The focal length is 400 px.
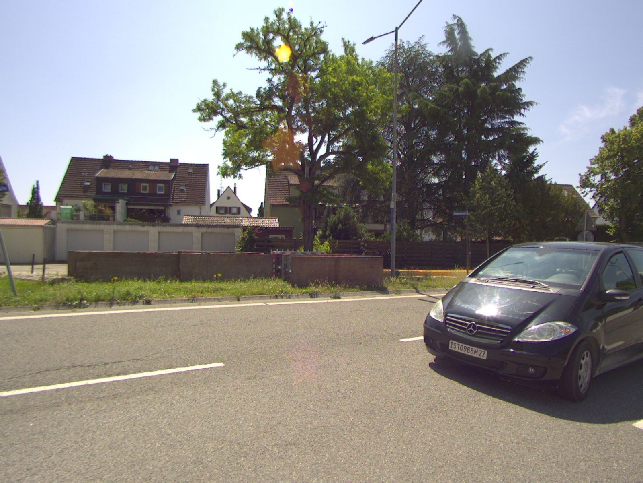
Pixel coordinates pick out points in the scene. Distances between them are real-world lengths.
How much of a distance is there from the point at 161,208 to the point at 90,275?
3531cm

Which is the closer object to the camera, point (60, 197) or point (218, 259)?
point (218, 259)

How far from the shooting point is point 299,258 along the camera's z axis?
11604 millimetres

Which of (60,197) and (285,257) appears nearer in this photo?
(285,257)

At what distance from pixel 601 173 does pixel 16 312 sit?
108 ft

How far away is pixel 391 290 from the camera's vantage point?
1186cm

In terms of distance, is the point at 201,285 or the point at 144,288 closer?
the point at 144,288

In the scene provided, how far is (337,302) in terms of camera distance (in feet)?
30.4

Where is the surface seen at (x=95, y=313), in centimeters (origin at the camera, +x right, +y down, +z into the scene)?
(-411, 125, 705)

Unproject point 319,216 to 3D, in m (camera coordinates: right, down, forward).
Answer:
(-0.31, -2.66, 44.52)

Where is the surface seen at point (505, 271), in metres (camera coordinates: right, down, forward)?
(2.33, 0.36, 5.09)

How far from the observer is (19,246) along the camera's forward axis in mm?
24128

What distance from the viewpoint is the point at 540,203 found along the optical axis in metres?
29.5

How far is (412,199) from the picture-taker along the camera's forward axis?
3228cm

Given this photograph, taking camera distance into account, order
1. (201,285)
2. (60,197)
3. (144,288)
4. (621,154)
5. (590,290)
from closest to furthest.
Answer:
1. (590,290)
2. (144,288)
3. (201,285)
4. (621,154)
5. (60,197)

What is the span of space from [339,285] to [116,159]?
154 ft

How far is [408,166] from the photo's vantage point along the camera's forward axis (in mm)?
32938

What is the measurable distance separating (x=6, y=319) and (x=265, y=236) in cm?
1806

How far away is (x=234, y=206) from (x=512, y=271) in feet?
238

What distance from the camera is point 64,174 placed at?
150ft

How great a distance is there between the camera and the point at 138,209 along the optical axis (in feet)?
142

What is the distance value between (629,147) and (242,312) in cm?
2873

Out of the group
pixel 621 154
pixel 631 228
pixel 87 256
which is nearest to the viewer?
pixel 87 256
